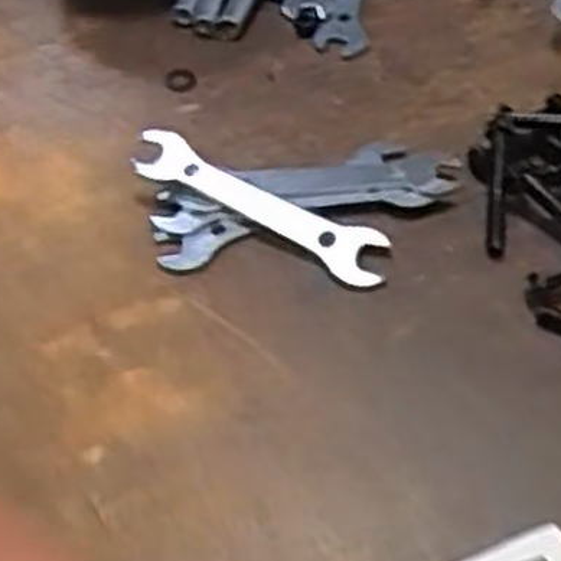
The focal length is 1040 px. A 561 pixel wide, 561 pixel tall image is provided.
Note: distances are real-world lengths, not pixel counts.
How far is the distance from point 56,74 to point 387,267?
259 millimetres

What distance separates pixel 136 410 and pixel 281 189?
0.492 ft

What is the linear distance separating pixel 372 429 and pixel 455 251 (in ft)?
0.379

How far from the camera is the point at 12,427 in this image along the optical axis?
0.492m

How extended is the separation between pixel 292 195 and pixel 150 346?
0.117 m

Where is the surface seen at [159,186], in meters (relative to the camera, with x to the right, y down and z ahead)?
(-0.067, -0.052, 0.576)

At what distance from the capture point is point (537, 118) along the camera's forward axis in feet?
1.928

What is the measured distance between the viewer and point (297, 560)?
0.450 metres

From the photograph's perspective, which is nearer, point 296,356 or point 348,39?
point 296,356

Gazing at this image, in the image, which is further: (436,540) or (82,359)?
(82,359)

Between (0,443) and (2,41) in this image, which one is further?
(2,41)

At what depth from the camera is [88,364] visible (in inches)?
20.25

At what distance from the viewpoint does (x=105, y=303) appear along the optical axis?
0.536 meters

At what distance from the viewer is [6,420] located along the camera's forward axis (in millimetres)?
495

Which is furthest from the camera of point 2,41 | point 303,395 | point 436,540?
point 2,41

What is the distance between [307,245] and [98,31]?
9.61 inches

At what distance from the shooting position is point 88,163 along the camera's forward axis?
601 millimetres

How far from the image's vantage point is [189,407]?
497 millimetres

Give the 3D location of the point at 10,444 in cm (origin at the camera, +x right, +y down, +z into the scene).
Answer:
(-12.4, 7.5, 48.3)

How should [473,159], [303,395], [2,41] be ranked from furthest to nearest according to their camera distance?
[2,41] → [473,159] → [303,395]

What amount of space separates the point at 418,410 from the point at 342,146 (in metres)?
0.179

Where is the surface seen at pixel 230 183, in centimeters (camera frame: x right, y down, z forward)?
(-2.8, -5.3, 57.2)

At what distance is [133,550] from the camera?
45.4cm
